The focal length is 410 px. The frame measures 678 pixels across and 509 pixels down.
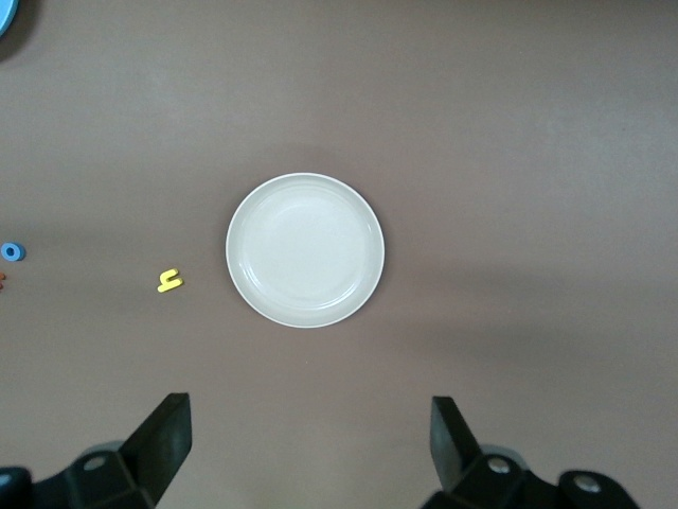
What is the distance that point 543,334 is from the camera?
0.557 metres

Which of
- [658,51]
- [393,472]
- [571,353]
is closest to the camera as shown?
[658,51]

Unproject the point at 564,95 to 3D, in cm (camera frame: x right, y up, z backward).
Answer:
(27.0, 19.5, -49.4)

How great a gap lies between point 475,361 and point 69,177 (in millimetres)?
592

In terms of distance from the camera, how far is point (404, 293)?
1.799 ft

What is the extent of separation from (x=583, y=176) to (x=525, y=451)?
0.395 meters

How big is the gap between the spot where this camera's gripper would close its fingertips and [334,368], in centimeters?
42.1

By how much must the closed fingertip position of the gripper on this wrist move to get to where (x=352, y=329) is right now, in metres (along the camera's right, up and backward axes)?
(0.025, -0.040, -0.397)

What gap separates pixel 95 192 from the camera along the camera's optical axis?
1.733 feet

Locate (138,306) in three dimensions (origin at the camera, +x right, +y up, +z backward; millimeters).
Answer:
(-279, -70, -560)

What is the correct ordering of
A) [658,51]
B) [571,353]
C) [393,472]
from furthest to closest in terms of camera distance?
1. [393,472]
2. [571,353]
3. [658,51]

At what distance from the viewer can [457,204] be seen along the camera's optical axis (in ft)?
1.715

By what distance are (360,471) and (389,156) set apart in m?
0.456

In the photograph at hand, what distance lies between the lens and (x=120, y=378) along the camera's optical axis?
584mm

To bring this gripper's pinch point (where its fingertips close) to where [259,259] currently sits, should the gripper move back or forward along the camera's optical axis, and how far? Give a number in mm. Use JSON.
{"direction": "forward", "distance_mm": 371}

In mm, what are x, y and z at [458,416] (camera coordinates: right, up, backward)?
(37, -51, -131)

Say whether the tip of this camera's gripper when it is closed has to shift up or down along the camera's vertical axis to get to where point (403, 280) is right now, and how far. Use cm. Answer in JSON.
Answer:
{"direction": "up", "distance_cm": 2.8}

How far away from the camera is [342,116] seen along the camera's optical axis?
50.3 cm

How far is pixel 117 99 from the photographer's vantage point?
50.4 centimetres

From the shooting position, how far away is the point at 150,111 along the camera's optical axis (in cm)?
50.6

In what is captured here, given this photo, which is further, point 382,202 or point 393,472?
point 393,472

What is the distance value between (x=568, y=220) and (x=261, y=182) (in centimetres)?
39.7

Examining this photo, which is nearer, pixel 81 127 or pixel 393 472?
pixel 81 127

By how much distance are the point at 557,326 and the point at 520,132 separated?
0.264m

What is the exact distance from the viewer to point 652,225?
1.717 feet

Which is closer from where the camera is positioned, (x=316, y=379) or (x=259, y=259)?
(x=259, y=259)

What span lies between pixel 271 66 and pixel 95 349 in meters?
0.454
